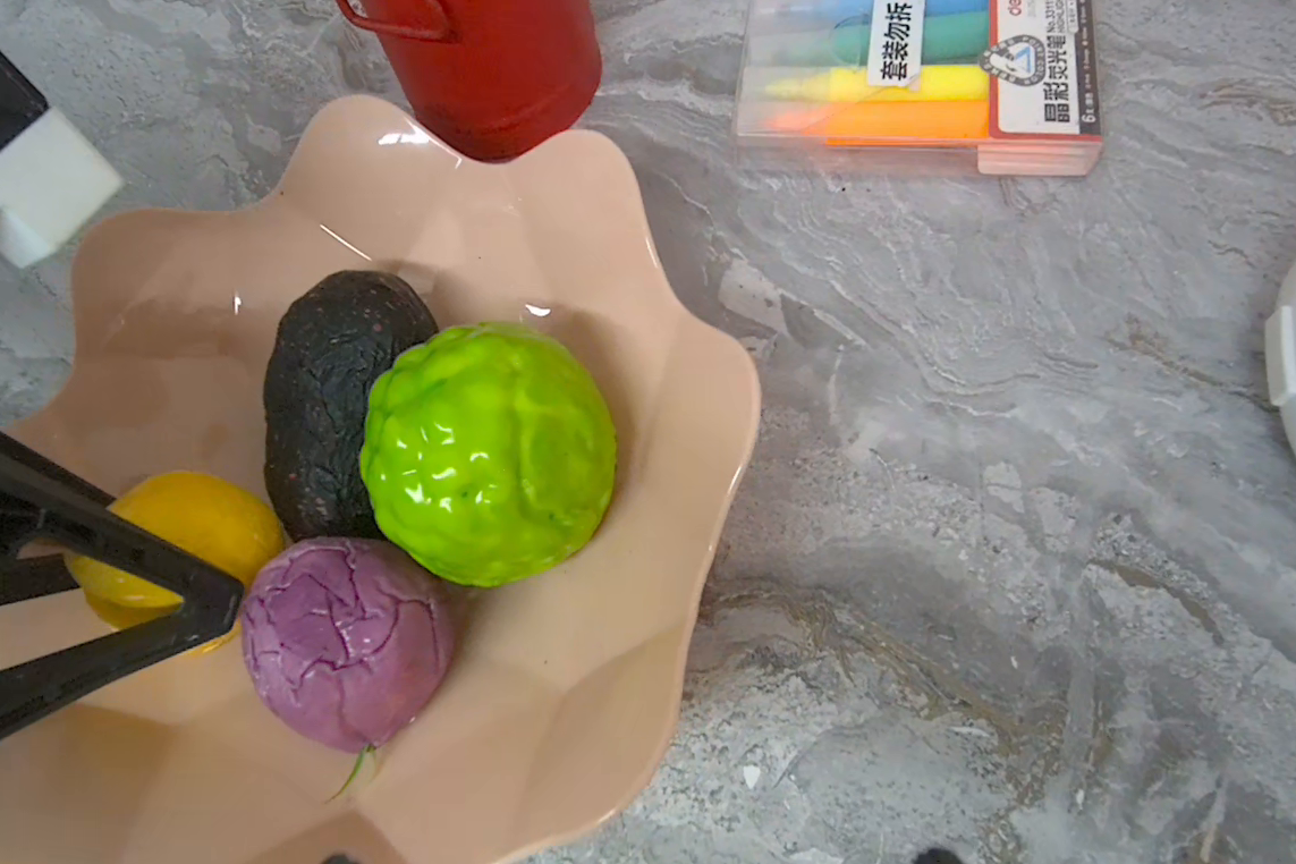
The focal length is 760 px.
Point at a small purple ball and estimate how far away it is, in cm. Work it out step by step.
Location: (346, 612)
Edge pixels: (261, 571), (427, 703)
Size in pixels = √((427 - 261)² + (703 - 571)²) = 212 px
Real size ≈ 5.9 cm
Distance = focal length · real size / size in pixels = 760 · 5.9 / 212 = 21.2 cm
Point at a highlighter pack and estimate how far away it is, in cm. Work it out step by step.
Location: (943, 60)
Edge pixels: (743, 68), (1095, 66)
Size in pixels = √((1095 - 743)² + (68 - 66)²) = 352 px
Real size ≈ 13.4 cm
Distance = focal length · real size / size in pixels = 760 · 13.4 / 352 = 28.9 cm
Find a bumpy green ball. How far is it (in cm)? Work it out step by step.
Location: (490, 429)
Edge pixels: (450, 329), (527, 576)
Size in pixels = √((527 - 450)² + (576 - 329)²) = 259 px
Real size ≈ 6.9 cm
Distance = focal length · real size / size in pixels = 760 · 6.9 / 259 = 20.2 cm
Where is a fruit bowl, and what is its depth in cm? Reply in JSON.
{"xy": [157, 793], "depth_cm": 21.6}
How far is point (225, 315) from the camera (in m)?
0.285
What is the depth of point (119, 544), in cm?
18.9
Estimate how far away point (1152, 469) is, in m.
0.246
